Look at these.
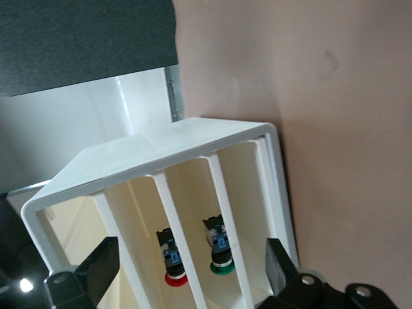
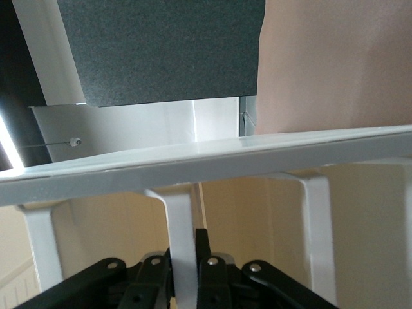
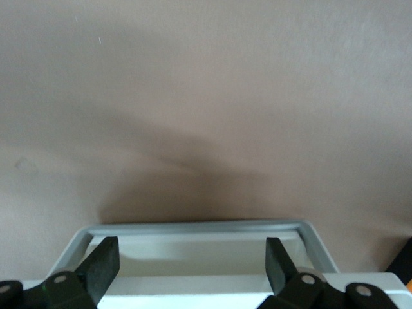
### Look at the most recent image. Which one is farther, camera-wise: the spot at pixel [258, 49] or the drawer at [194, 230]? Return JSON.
{"result": "drawer at [194, 230]"}

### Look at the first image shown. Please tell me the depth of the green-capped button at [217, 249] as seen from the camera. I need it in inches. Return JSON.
{"result_in": 13.6}

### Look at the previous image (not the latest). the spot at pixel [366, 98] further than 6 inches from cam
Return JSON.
{"result": true}

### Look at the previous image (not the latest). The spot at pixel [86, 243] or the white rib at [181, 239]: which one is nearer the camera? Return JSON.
{"result": "white rib at [181, 239]"}

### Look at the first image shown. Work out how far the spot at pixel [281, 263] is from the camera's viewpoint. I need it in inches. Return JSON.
{"result_in": 4.7}

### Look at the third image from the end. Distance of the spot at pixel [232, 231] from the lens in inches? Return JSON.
{"result_in": 12.8}

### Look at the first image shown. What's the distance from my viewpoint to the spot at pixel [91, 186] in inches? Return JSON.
{"result_in": 9.9}

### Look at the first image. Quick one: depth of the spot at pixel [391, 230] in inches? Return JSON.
{"result_in": 8.1}

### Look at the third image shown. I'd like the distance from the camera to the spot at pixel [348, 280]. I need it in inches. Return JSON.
{"result_in": 6.0}

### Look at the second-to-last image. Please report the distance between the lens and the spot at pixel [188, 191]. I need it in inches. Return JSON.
{"result_in": 4.5}

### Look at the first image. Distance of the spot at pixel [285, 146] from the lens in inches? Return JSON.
{"result_in": 12.6}

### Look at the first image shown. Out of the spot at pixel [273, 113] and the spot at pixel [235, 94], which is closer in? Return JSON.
{"result": "spot at pixel [273, 113]"}

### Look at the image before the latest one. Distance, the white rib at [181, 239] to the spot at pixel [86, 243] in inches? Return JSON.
{"result_in": 2.5}

